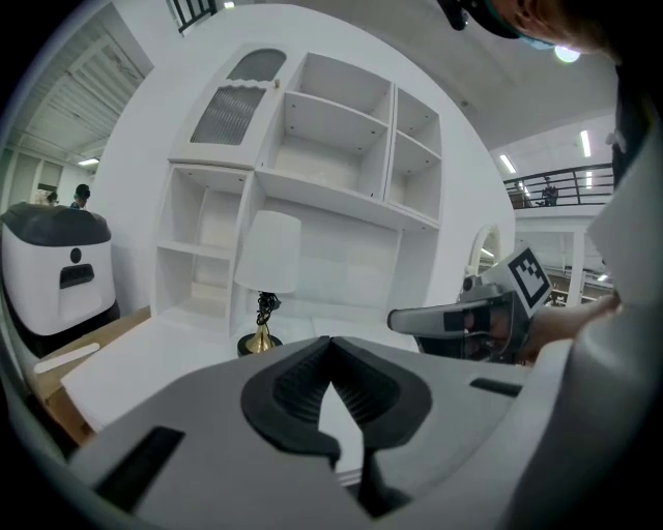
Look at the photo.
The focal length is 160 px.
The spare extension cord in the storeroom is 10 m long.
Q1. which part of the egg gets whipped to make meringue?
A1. the white

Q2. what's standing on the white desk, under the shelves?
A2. a table lamp

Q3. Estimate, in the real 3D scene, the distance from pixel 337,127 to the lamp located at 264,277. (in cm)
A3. about 64.2 centimetres

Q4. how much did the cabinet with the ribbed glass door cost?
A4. Can't tell its price from the photo.

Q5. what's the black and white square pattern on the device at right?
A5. a fiducial marker

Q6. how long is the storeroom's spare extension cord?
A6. It's 10 m long.

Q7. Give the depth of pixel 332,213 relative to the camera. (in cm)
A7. about 70.1 centimetres

